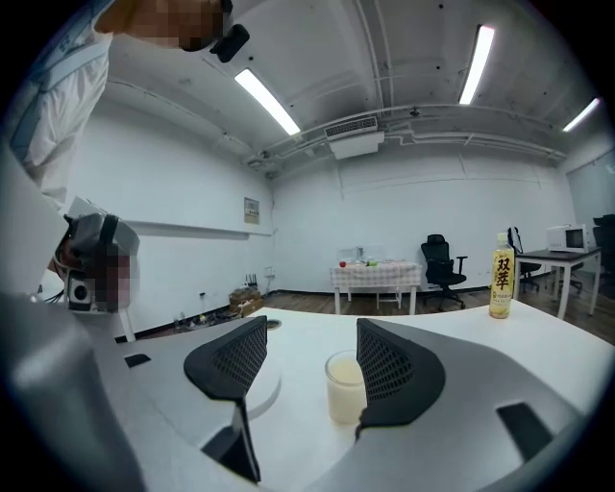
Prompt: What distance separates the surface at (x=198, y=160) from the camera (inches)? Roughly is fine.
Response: 71

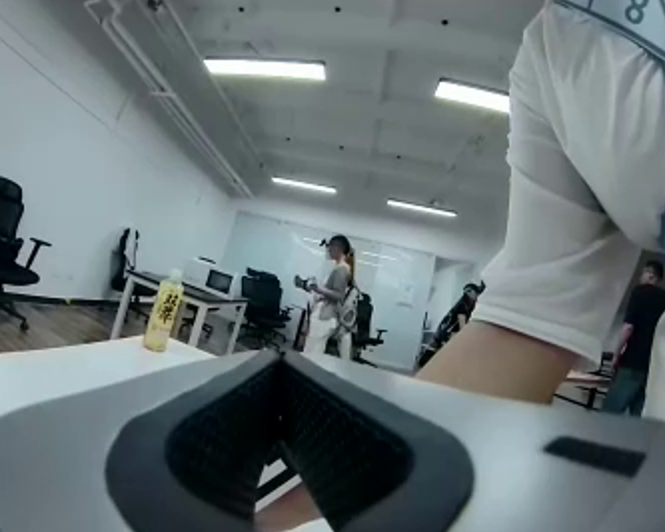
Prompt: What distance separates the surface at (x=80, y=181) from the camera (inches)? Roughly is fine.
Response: 98

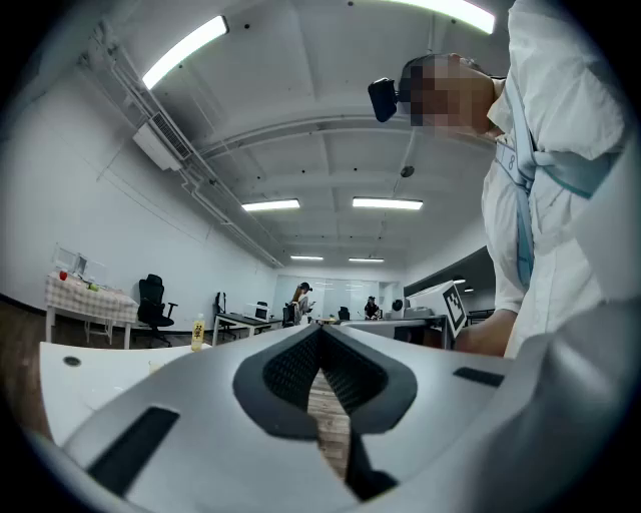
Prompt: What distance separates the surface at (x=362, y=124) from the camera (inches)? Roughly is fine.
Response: 71

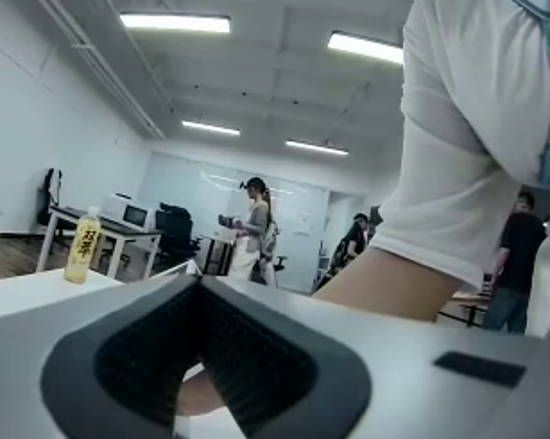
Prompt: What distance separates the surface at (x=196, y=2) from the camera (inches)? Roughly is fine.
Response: 102

